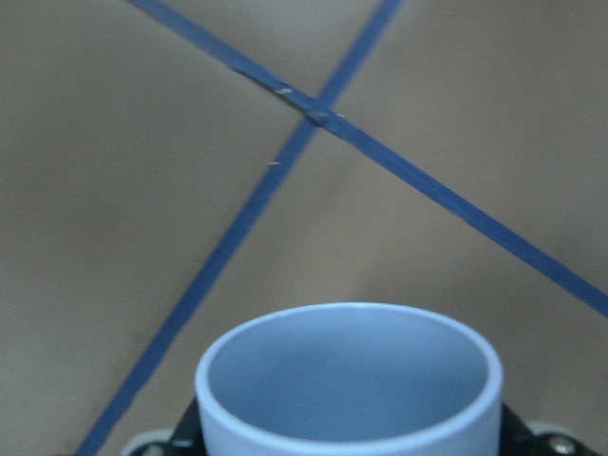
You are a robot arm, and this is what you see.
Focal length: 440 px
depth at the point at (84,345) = 22.0 centimetres
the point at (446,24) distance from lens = 23.8 centimetres
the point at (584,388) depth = 22.9 centimetres
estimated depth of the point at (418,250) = 23.0 centimetres
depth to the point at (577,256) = 23.3 centimetres
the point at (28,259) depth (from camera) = 22.1 centimetres
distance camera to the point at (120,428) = 21.8 centimetres
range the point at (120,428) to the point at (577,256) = 25.1 centimetres
